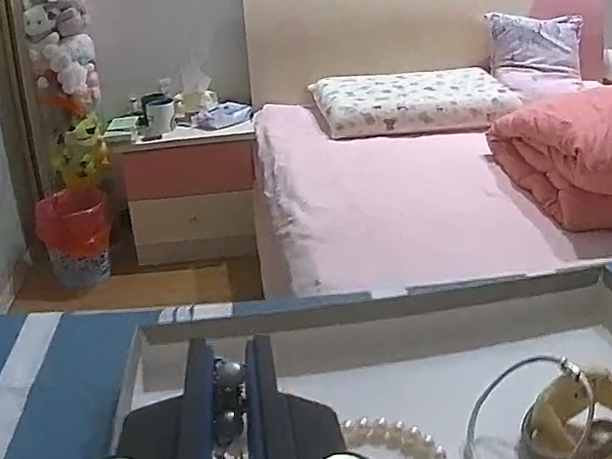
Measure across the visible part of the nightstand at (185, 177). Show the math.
True span ≈ 46.4 cm
Opposite edges: (180, 127), (194, 259)
Apparent span = √((194 - 180)² + (259 - 127)²) = 133 px
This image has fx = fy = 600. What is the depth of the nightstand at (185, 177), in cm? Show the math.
Distance from the camera = focal length · true span / apparent span = 600 · 46.4 / 133 = 209.3 cm
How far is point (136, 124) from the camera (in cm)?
204.6
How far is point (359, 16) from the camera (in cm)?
207.5
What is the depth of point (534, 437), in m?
0.263
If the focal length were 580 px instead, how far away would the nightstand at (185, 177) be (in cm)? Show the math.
Distance from the camera = focal length · true span / apparent span = 580 · 46.4 / 133 = 202.3 cm
